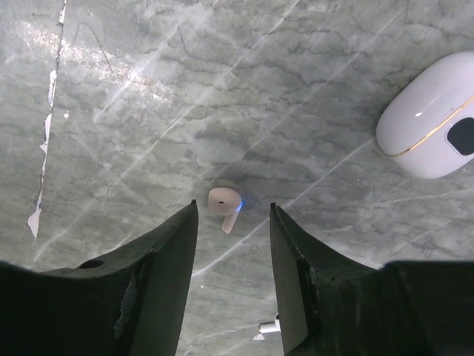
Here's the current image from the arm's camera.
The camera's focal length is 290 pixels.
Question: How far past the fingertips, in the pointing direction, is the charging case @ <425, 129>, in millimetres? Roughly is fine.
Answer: 12 mm.

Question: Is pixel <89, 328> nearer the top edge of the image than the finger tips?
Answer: No.

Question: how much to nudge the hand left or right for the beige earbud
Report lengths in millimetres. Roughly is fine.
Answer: Best guess: 5 mm left.

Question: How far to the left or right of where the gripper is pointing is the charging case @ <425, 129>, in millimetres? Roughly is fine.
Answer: Best guess: 82 mm right.

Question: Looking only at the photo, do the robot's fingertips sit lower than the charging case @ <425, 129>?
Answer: Yes.

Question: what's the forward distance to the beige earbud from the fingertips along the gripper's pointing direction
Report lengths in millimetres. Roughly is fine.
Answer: Roughly 12 mm.

